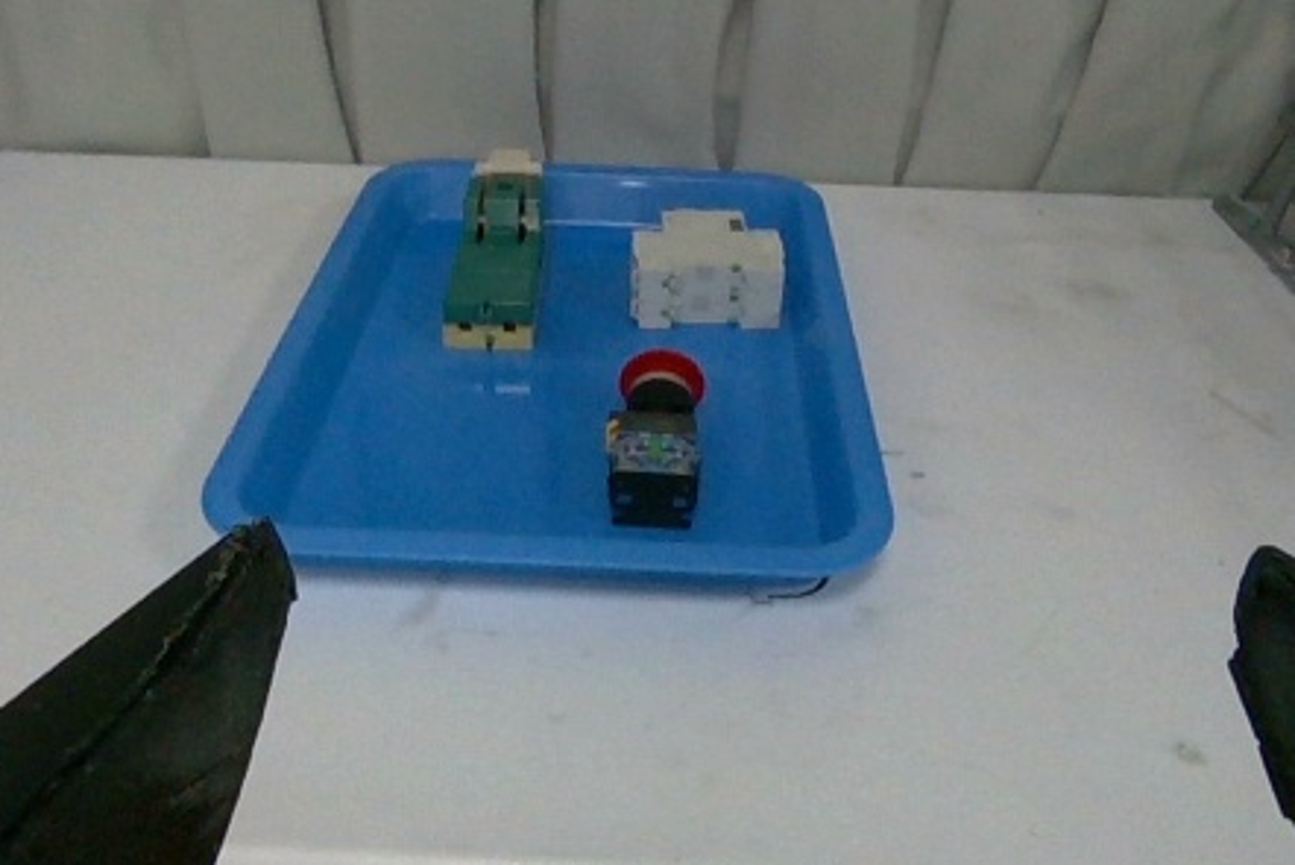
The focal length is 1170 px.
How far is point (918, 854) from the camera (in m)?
0.355
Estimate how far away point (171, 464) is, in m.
0.503
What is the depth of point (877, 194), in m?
0.742
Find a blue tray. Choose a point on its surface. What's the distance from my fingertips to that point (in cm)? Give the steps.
Where the fingertips would meet: pixel (740, 536), depth ≈ 10.2 cm
Blue tray: pixel (394, 450), depth ≈ 51.4 cm
Ahead = object depth - fingertip depth = 51.4 - 10.2 = 41.2 cm
Right of the fingertips ≈ -11.6 cm
Down from the fingertips ≈ 4.9 cm
Total distance = √(ahead² + right² + down²) = √(41.2² + (-11.6)² + 4.9²) = 43.1 cm
